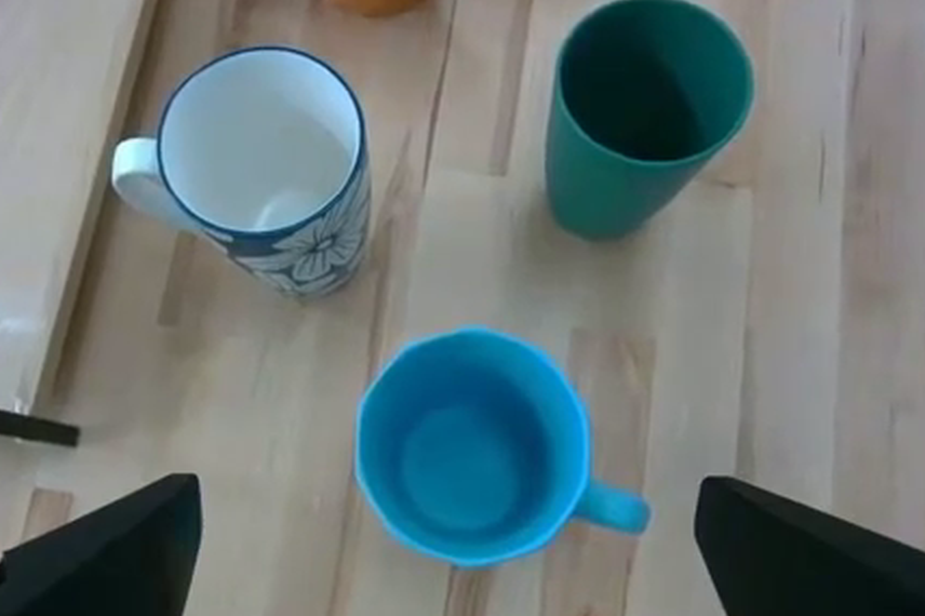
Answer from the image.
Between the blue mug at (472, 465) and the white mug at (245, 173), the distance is 17 cm.
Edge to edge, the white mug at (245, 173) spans 9 cm.
